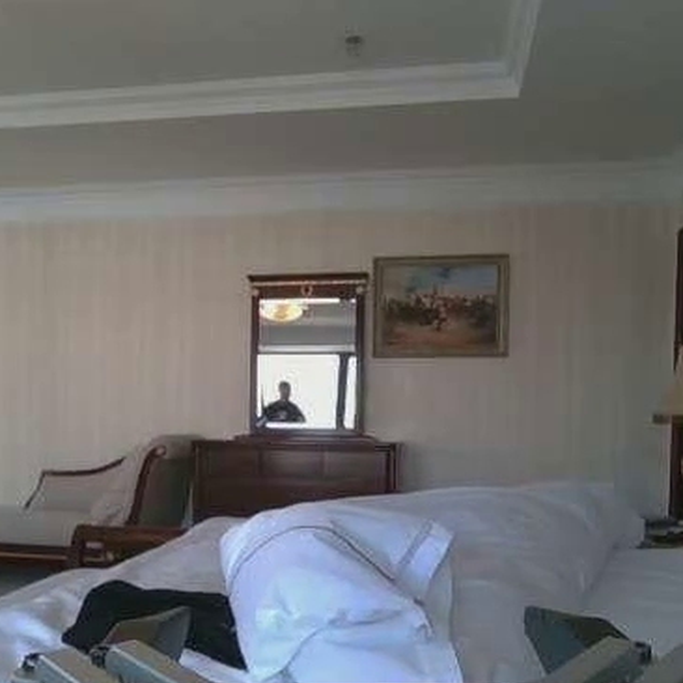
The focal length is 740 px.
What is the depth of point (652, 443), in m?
4.185
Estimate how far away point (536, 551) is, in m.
1.459
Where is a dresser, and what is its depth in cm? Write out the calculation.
Location: (250, 473)
Edge pixels: (195, 481), (395, 459)
Span in pixels = √((395 − 195)² + (481 − 459)²) = 201 px
Real span ≈ 113.1 cm
Depth = focal length × real span / span in pixels = 740 × 113.1 / 201 = 416.4 cm
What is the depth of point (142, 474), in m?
3.935
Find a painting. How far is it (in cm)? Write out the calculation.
Location: (437, 305)
Edge pixels: (374, 306), (506, 306)
Span in pixels = 506 − 374 = 132 px
Real span ≈ 77.6 cm
Depth = focal length × real span / span in pixels = 740 × 77.6 / 132 = 435.0 cm
